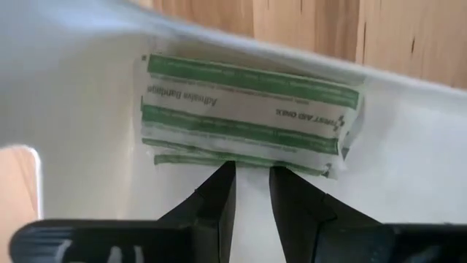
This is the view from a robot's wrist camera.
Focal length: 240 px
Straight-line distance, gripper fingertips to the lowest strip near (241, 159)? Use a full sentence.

The lowest strip near (241, 159) sits 12 millimeters from the gripper's fingertips.

